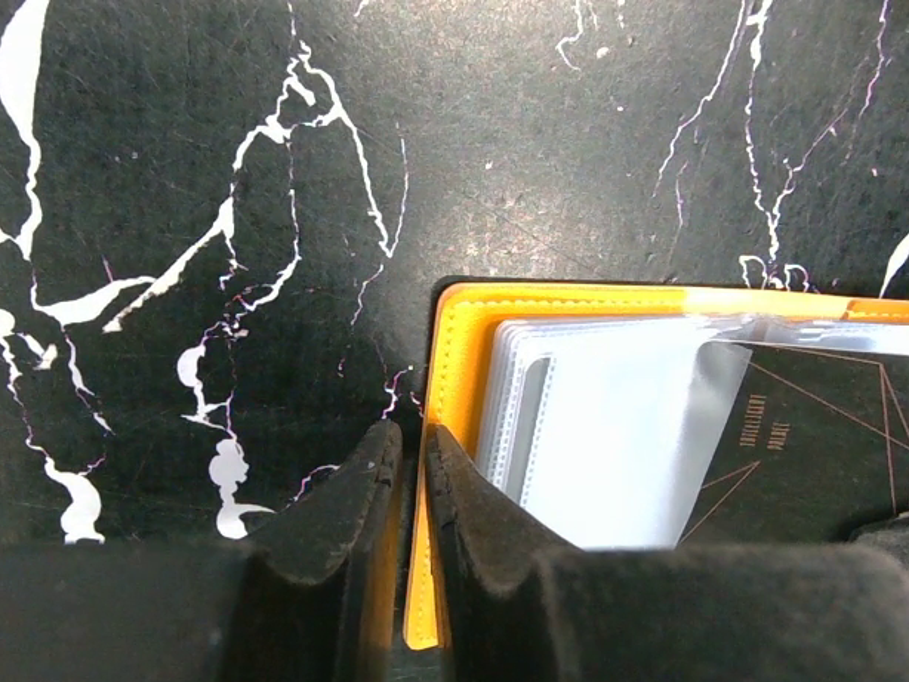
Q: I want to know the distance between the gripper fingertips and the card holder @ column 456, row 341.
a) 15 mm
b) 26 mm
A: b
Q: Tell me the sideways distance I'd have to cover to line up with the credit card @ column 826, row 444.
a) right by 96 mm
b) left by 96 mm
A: a
